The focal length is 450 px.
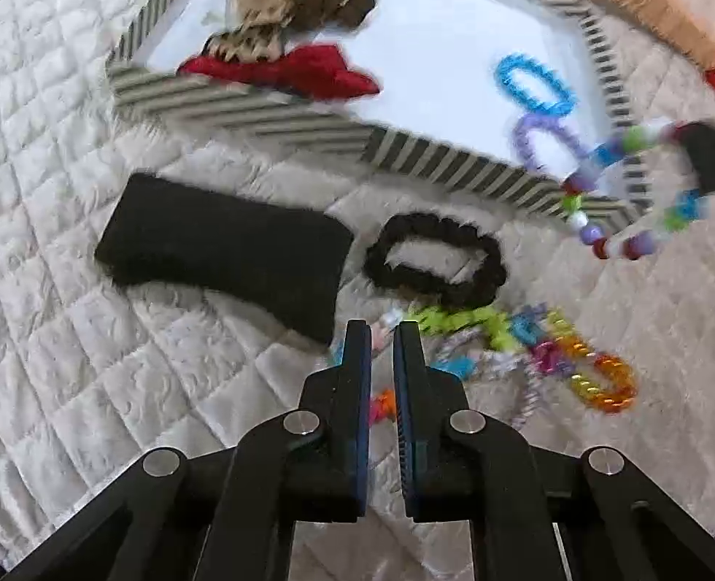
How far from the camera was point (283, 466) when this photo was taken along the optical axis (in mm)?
72

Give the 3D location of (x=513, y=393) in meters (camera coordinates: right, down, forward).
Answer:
(0.076, 0.053, 0.210)

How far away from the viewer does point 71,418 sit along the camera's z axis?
159 mm

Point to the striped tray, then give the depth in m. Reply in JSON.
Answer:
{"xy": [253, 114], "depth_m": 0.208}

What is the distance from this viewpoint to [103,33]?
232 millimetres

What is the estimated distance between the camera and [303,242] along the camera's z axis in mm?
187

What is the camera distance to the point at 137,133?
214 millimetres

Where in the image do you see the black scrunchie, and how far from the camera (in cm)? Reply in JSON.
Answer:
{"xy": [435, 260], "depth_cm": 22.9}

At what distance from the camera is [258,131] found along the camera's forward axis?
222 mm

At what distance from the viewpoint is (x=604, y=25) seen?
1.248 feet

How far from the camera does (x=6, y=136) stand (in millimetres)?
192

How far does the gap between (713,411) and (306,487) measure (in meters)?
0.313

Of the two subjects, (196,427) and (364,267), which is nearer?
(196,427)

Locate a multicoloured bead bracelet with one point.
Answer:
(632, 205)

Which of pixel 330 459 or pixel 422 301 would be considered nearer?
pixel 330 459

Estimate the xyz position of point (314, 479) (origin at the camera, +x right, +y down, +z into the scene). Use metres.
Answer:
(-0.008, 0.033, 0.073)

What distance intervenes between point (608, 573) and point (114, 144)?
0.259 metres

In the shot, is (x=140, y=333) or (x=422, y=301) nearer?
(x=140, y=333)

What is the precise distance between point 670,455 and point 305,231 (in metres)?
0.253

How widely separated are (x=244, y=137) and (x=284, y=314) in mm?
108
